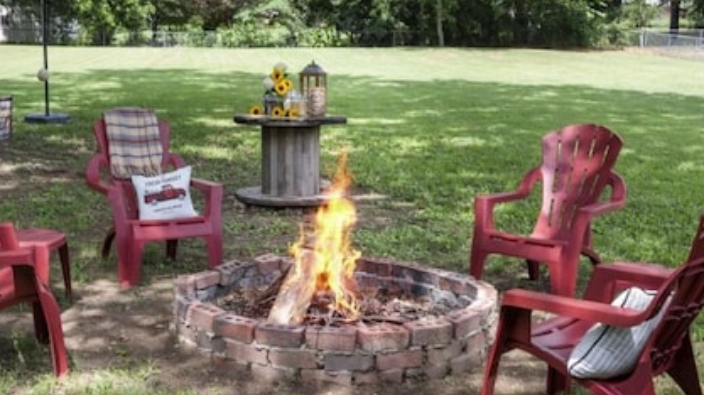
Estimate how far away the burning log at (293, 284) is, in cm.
374.4
